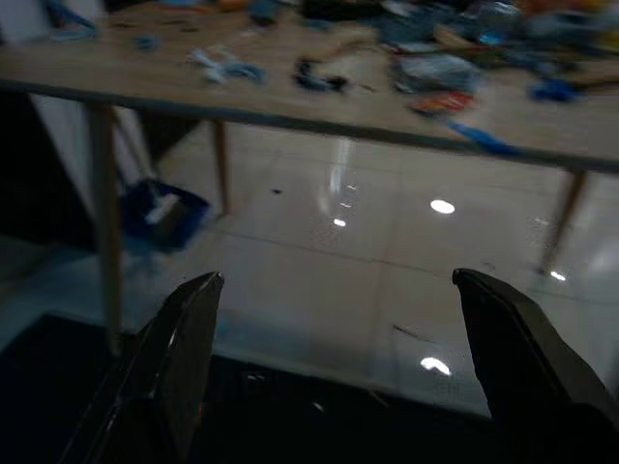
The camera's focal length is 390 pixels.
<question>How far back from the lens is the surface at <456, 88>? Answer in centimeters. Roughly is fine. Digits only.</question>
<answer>48</answer>
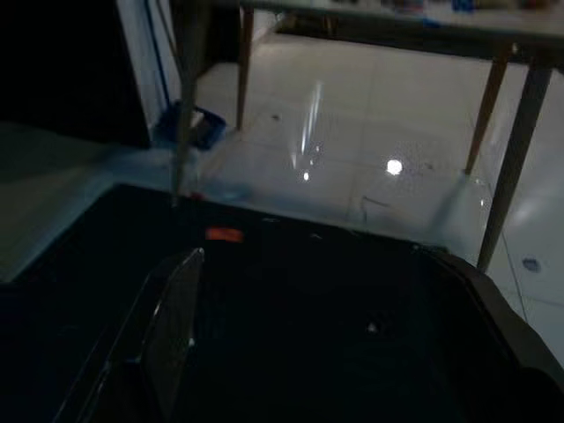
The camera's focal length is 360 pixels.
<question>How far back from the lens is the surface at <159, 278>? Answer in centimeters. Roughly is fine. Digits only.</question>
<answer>9</answer>
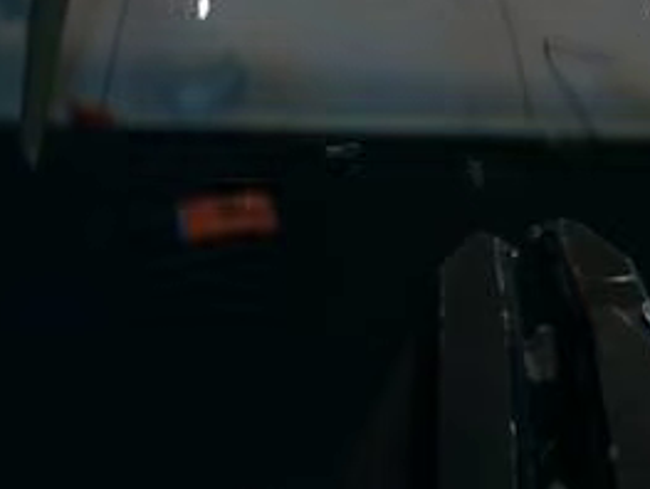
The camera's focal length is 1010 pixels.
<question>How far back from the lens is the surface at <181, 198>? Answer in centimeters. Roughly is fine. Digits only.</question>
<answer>112</answer>
